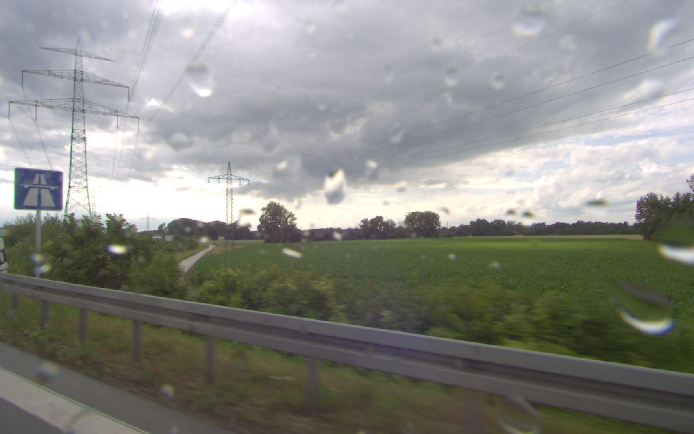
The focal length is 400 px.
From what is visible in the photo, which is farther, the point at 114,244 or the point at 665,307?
the point at 665,307

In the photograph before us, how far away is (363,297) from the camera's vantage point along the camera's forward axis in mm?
24952

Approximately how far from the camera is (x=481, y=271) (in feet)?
136

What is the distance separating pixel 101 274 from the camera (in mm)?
10583

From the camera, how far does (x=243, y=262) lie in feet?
198

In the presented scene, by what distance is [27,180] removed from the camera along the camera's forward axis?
804 cm

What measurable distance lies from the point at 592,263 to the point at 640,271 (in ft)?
38.0

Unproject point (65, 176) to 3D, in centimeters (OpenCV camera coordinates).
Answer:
(-617, -85, 857)

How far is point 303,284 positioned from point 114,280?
6527 millimetres

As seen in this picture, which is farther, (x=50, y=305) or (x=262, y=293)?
(x=262, y=293)

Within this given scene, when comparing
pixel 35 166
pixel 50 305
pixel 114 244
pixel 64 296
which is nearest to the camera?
pixel 64 296

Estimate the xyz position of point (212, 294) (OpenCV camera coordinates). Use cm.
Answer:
(-358, 197, 1047)

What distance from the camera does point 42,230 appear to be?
8369mm

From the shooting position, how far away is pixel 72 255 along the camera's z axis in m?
10.6

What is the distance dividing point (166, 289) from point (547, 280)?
35004 millimetres

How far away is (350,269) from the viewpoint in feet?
150

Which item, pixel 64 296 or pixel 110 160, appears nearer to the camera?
pixel 64 296

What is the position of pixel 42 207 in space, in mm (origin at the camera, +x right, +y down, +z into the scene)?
(-6403, -189, 8230)

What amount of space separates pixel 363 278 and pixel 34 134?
32.2m

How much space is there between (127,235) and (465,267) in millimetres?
43193

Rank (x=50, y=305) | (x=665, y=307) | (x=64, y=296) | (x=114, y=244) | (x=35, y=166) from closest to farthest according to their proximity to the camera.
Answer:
1. (x=64, y=296)
2. (x=50, y=305)
3. (x=35, y=166)
4. (x=114, y=244)
5. (x=665, y=307)

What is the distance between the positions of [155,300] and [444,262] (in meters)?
51.1

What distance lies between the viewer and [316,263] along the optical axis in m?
56.8
